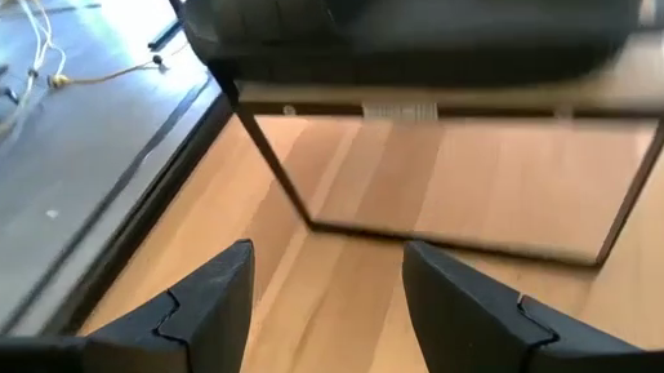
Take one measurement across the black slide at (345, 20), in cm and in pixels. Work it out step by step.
Real size ≈ 22.6 cm
Endpoints: (183, 20), (638, 20)
Size in the image = 638 - 183 = 455 px
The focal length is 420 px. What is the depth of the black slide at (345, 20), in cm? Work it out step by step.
Distance = focal length × real size / size in the image = 420 × 22.6 / 455 = 20.9 cm
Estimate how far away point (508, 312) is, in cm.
6.8
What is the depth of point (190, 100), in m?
2.23
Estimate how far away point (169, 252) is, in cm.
37.6
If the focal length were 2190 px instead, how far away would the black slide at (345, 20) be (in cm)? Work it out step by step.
Distance = focal length × real size / size in the image = 2190 × 22.6 / 455 = 108.8 cm
